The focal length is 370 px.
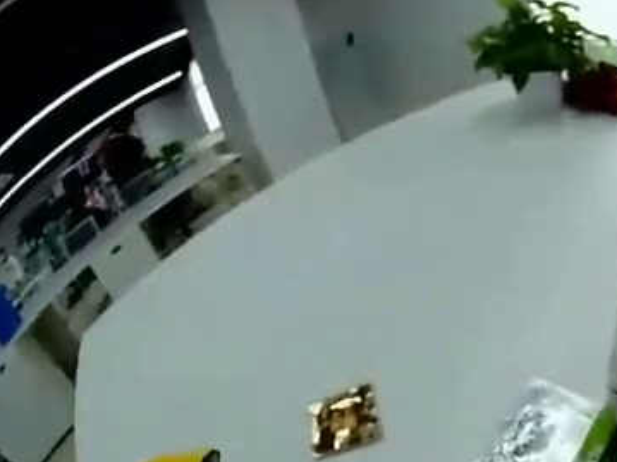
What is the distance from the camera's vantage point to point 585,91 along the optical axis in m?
0.76

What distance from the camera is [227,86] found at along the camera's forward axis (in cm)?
256.0

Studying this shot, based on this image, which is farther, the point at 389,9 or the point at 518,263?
the point at 389,9

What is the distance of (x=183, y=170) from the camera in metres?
3.42

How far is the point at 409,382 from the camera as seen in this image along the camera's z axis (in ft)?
0.96

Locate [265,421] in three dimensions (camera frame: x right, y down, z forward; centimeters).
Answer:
(-5.2, 18.4, 32.9)

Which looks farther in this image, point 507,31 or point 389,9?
point 389,9

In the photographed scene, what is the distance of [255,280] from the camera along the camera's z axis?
0.61m

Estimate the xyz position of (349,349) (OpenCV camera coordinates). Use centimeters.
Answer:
(4.1, 12.3, 36.5)

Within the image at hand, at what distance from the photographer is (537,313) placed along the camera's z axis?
0.29 metres

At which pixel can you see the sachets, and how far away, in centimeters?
(545,459), 16.9 centimeters

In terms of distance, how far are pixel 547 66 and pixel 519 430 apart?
2.965 ft

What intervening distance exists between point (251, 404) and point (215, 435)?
0.06m

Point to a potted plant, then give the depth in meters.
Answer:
[528,38], 0.760 meters

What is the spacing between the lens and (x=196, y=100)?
471.6cm

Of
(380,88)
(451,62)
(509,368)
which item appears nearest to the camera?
(509,368)

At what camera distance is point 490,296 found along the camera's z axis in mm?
336

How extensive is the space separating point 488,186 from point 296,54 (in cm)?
250.0

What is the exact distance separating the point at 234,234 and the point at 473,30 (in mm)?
2213
